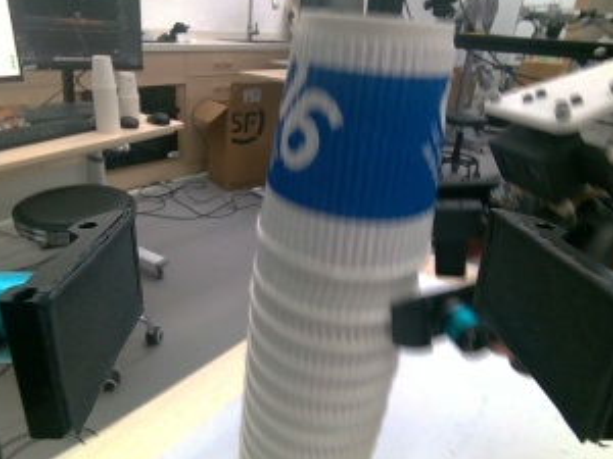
[request] Roughly how far is the spot at pixel (268, 439) from the spot at pixel (372, 43) in the actual scene?
a) 1.7 in
b) 7.3 in
c) 4.5 in
d) 2.7 in
[reply] b
[request] Does the spot at pixel (493, 180) lie beyond 8 in of the camera?
a) Yes
b) No
[reply] a
[request] What's the distance to the spot at pixel (252, 394) from the camera position?
a) 8.7 in
b) 14.0 in
[reply] a
[request] Verify: the spot at pixel (372, 43) has smaller depth from the camera than the spot at pixel (150, 427).
a) Yes
b) No
[reply] a
